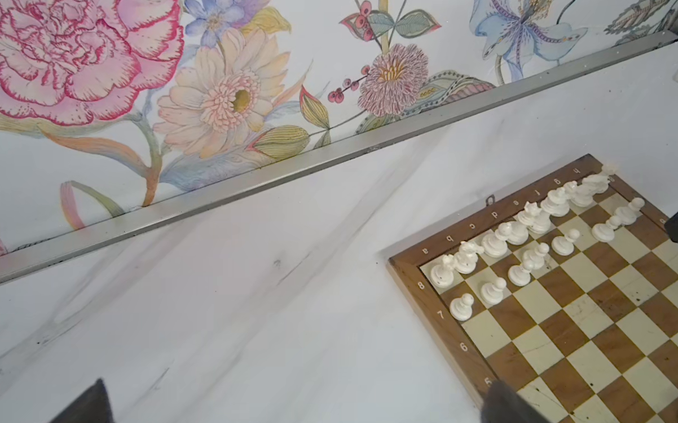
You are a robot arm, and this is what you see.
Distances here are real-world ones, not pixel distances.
**Question:** For the log: distance between pixel (666,421) and pixel (236,305)?
**Answer:** 30.6 centimetres

**Question:** How much distance separates the camera from pixel (236,305)?
**Answer:** About 31.7 centimetres.

**Question:** How far away does pixel (57,282) sit from the point where this was shot?
**Answer:** Looks like 31.7 centimetres.

**Question:** Would you say pixel (114,107) lies more than 22 centimetres from where the camera is?
**Answer:** yep

**Question:** Need to know how much deeper pixel (572,22) is than pixel (531,172).
**Answer:** About 10.2 centimetres further away.

**Question:** Which one's further back, pixel (436,36) or pixel (666,421)?
**Answer:** Pixel (436,36), by depth.

